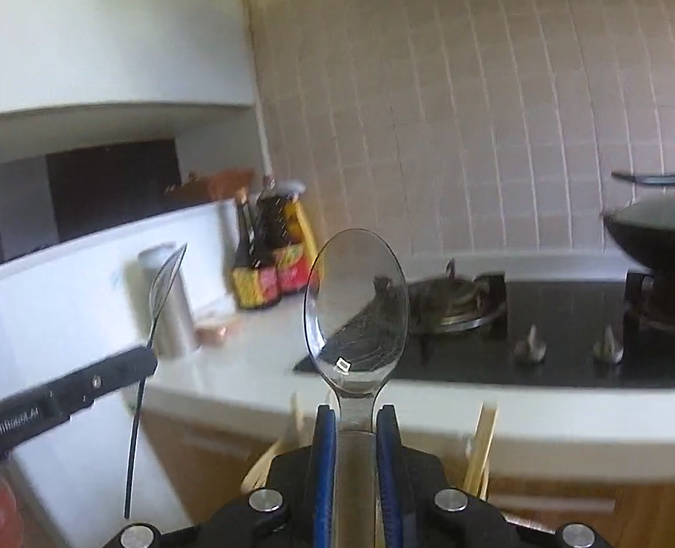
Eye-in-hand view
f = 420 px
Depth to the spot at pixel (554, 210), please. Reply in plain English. I'd say 80.0 centimeters.
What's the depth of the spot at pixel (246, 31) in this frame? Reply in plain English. Depth: 100.9 centimeters.
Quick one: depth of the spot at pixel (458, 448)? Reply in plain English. Somewhere near 36.4 centimeters.
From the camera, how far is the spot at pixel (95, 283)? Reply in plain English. 64.8 centimeters, roughly.
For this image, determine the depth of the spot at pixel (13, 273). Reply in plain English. The spot at pixel (13, 273) sits about 50.8 centimeters away.
